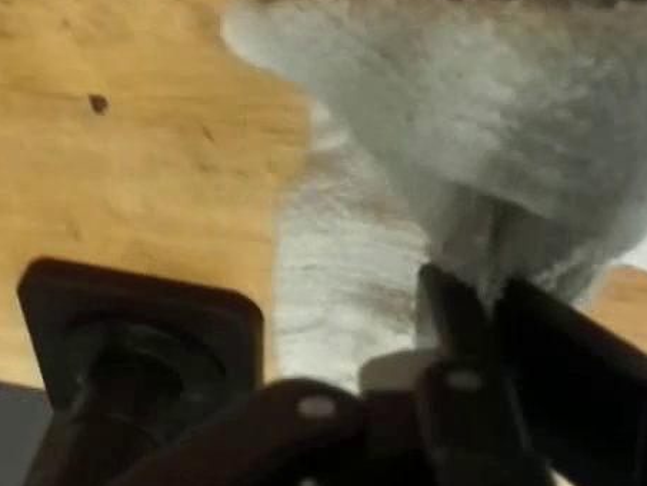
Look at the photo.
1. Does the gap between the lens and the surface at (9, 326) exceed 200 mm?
Yes
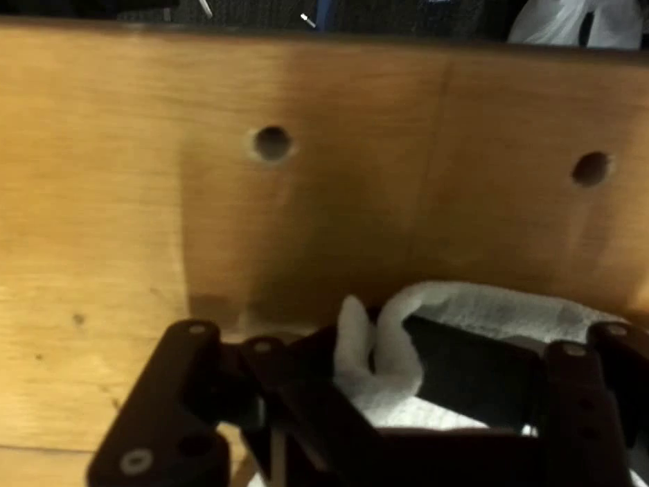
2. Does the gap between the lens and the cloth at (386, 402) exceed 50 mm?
Yes
